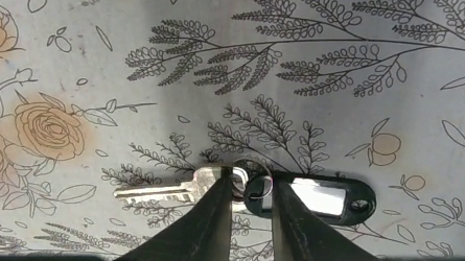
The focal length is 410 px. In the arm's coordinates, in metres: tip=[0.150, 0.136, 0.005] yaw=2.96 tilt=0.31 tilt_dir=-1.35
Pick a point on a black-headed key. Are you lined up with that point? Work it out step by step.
Black-headed key: at (328, 197)
Where the gripper would land: (251, 188)
Offset right in the image ≈ 0.028 m
Offset up in the image ≈ -0.002 m
Image right, in the arm's axes = (cos(yaw), sin(yaw)) = (cos(2.96), sin(2.96)) = (-0.984, 0.181)
Image up, in the arm's axes = (-sin(yaw), cos(yaw)) = (-0.181, -0.984)
Move = offset right × image right + offset up × image up = 0.028 × (-0.984, 0.181) + (-0.002) × (-0.181, -0.984) = (-0.027, 0.007) m
Goal = tip + move = (0.150, 0.136) + (-0.027, 0.007) = (0.123, 0.143) m
Length of the move = √((-0.027)² + 0.007²) = 0.028 m
Lined up (within 0.02 m)? 0.028 ≥ 0.02, so no
